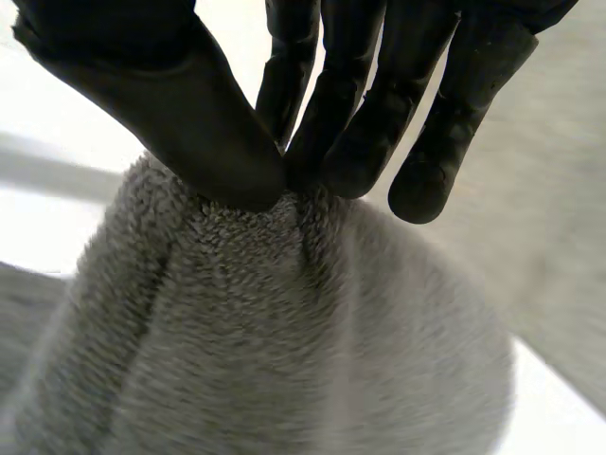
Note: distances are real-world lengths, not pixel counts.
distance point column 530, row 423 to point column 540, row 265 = 26.1 centimeters
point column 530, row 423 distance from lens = 39.6 centimeters
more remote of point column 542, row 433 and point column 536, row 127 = point column 536, row 127
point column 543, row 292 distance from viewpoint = 56.4 centimeters
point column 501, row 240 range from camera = 61.8 centimeters
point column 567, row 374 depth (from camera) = 52.7 centimeters
